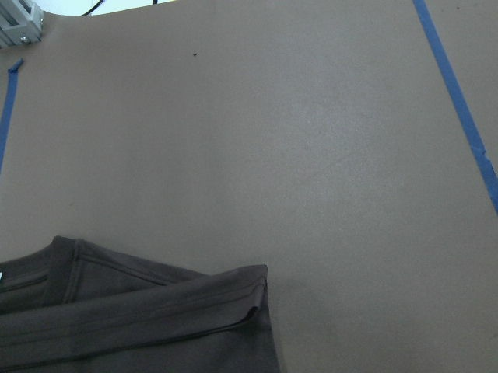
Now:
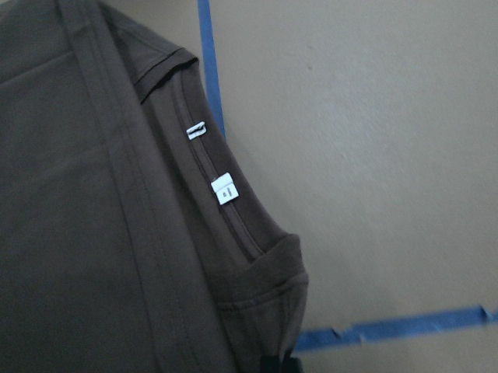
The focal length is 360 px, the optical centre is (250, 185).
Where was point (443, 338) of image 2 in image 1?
out of view
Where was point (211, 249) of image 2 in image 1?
out of view
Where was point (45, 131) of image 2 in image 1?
out of view
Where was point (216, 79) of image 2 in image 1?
out of view
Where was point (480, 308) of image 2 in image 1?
out of view
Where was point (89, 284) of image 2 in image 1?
out of view
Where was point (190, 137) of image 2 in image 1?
out of view
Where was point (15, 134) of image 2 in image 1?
out of view
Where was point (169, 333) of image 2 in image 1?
out of view
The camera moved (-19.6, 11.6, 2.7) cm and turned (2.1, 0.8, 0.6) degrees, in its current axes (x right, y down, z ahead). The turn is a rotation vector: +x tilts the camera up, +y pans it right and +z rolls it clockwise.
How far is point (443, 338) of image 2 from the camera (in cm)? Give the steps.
Match in image 1: out of view, so can't triangulate
Estimated depth ≈ 18.4 cm
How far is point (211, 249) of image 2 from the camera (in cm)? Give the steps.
Match in image 1: out of view, so can't triangulate
Estimated depth ≈ 21.3 cm
